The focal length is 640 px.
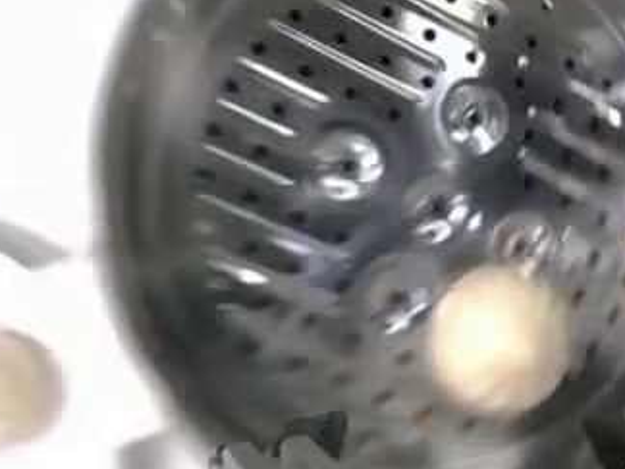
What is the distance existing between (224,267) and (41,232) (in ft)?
0.64

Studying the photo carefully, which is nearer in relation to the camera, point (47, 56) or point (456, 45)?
point (456, 45)

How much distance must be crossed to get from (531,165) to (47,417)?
356 millimetres

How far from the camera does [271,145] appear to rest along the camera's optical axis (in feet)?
1.10

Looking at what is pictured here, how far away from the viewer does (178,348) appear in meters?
0.30

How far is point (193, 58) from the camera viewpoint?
0.32 meters

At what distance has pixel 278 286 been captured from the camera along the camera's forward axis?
33.6cm

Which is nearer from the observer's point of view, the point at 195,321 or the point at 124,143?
the point at 124,143

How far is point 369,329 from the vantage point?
33.7cm

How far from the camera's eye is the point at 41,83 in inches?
18.72

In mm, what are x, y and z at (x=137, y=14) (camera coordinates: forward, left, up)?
(259, 62, 81)

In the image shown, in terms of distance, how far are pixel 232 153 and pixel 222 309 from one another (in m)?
0.08

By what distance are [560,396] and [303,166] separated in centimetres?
18.3

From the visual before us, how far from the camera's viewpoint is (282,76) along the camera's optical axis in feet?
1.10

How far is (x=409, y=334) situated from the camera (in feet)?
1.11

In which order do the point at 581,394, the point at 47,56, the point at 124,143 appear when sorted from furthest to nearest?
1. the point at 47,56
2. the point at 581,394
3. the point at 124,143

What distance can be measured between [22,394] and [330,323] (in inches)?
9.30

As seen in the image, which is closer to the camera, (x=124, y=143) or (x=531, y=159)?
(x=124, y=143)

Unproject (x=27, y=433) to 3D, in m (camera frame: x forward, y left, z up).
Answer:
(0.459, 0.186, -0.133)

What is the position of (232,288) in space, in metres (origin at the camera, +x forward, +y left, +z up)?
(0.334, 0.039, -0.028)

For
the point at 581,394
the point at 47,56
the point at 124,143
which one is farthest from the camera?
the point at 47,56

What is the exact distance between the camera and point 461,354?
309 mm

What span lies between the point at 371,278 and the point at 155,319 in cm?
11.0
